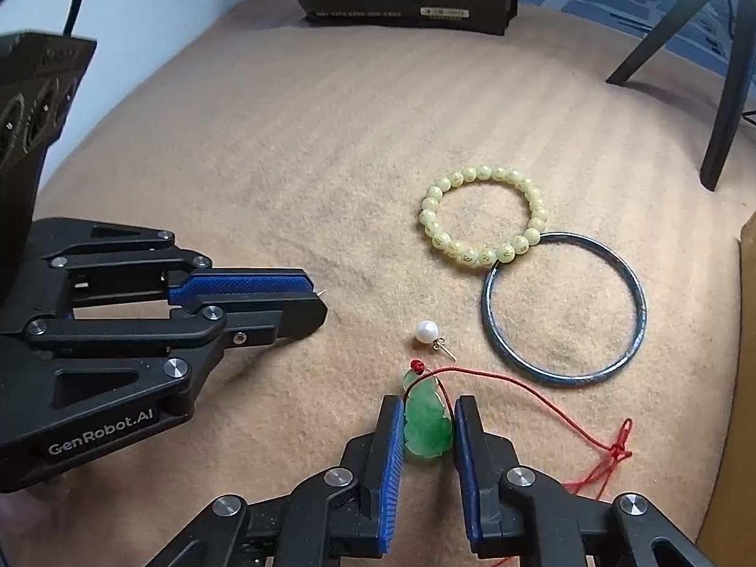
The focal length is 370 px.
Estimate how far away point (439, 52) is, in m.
0.251
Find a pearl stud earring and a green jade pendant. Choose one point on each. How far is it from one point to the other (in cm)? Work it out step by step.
Pearl stud earring: at (428, 333), depth ≈ 14.0 cm
Green jade pendant: at (428, 431), depth ≈ 12.1 cm
Gap across the image ≈ 3.2 cm
Depth gap = 14.0 − 12.1 = 1.9 cm
Distance = √(gap across the image² + depth gap²) = √(3.2² + 1.9²) = 3.7 cm
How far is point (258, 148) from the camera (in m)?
0.208
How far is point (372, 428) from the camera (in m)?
0.129
